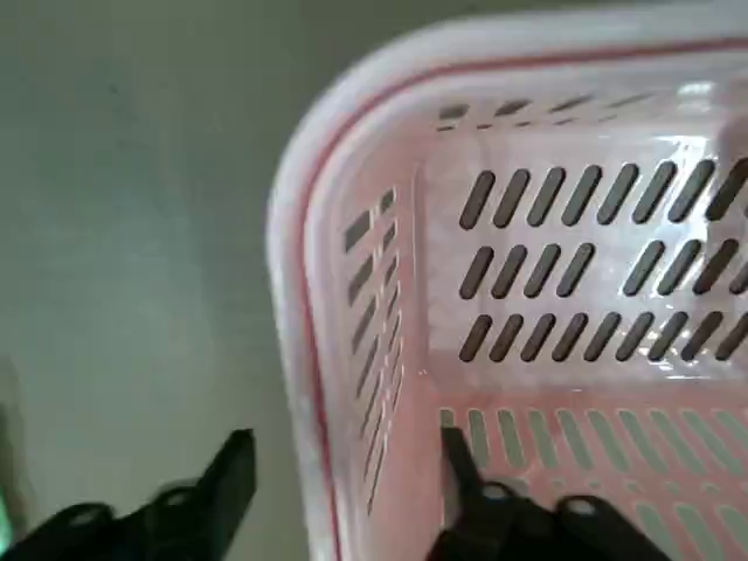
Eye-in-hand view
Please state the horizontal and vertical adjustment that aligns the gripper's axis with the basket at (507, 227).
Right by 8.1 centimeters, then up by 7.4 centimeters.
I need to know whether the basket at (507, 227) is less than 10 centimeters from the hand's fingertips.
No.
